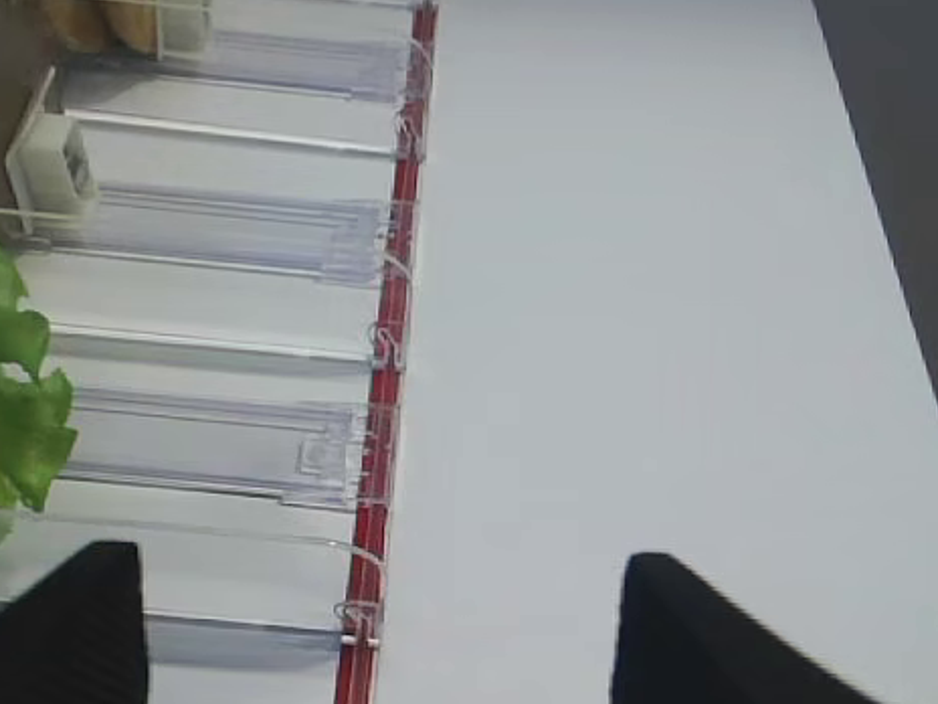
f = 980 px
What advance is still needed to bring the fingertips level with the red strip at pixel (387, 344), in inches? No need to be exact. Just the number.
9
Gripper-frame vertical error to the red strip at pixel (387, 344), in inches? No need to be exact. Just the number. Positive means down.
2
